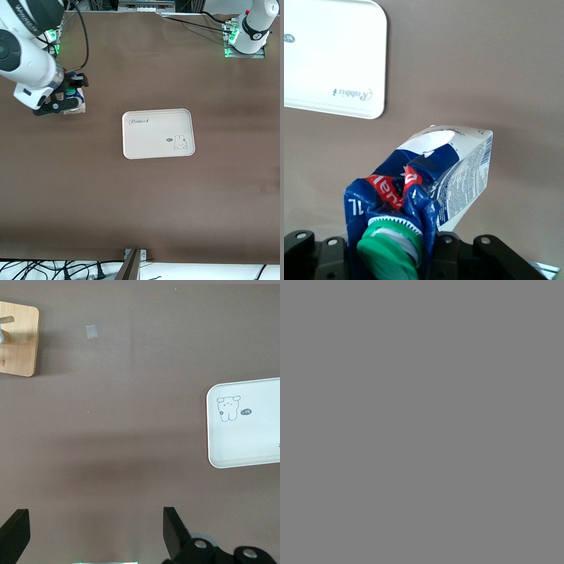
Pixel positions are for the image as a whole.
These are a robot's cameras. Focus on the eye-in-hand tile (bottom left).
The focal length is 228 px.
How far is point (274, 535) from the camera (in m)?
0.637
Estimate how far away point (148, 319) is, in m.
0.533
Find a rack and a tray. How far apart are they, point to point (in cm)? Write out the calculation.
Rack: at (10, 349), depth ~ 53.7 cm
Tray: at (260, 442), depth ~ 58.5 cm
Offset across the image ~ 66.6 cm
Depth offset = 58.5 - 53.7 = 4.8 cm
Total distance = sqrt(offset across the image**2 + depth offset**2) = sqrt(66.6**2 + 4.8**2) = 66.8 cm
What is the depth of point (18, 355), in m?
0.540
